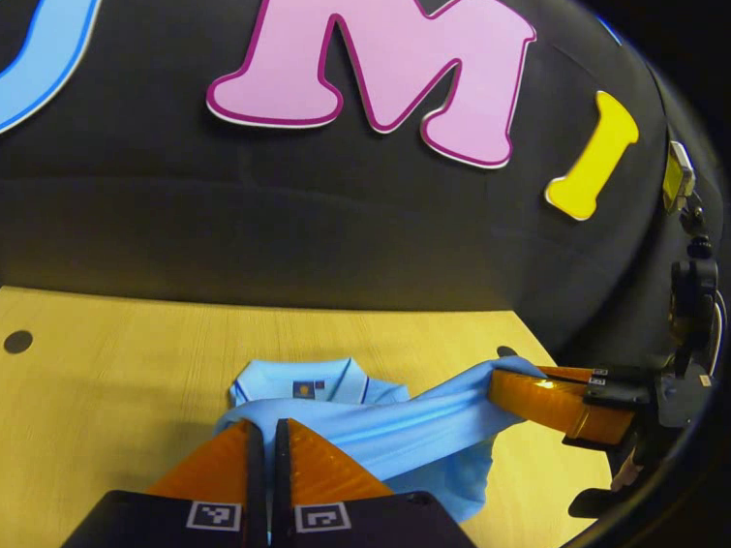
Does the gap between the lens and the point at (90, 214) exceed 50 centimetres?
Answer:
No
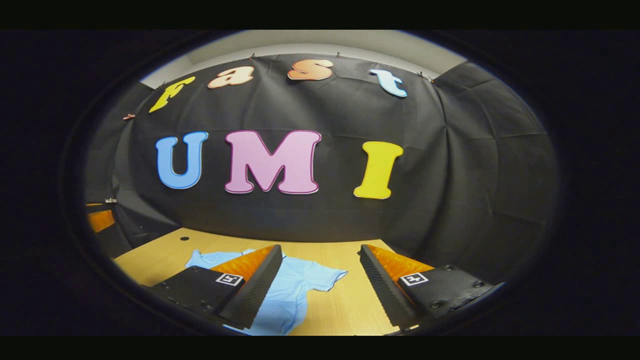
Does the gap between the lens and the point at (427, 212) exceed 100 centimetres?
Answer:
No
